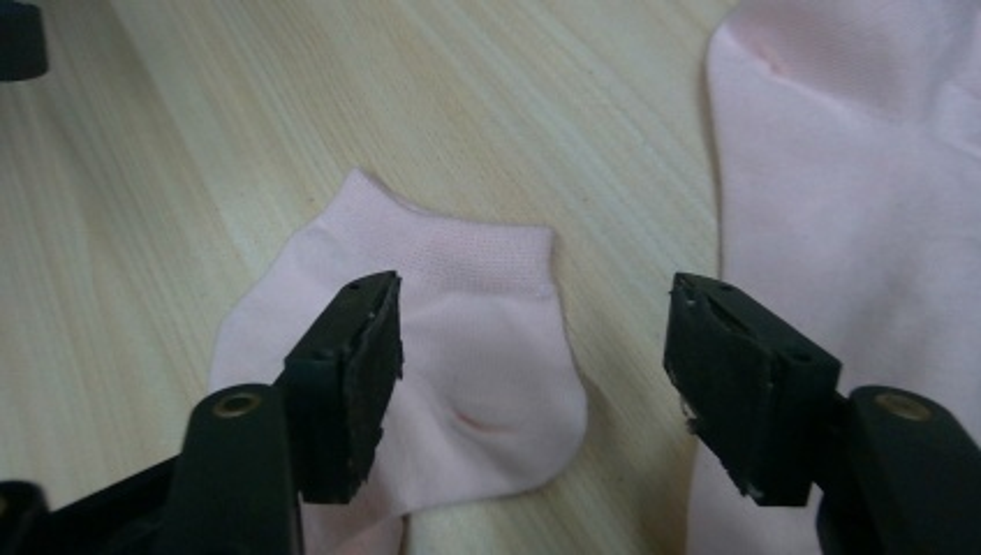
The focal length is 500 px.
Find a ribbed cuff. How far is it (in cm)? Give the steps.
Pixel: (468, 255)
Edges: (329, 206), (550, 273)
Size in pixels = sqrt((550 - 329)**2 + (273 - 206)**2) = 231 px
Actual size ~ 6.5 cm
Distance = focal length * actual size / size in pixels = 500 * 6.5 / 231 = 14.1 cm
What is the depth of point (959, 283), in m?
0.10
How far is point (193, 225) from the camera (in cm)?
15.3
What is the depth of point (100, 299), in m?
0.15
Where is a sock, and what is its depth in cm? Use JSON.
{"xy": [484, 417], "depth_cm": 12.8}
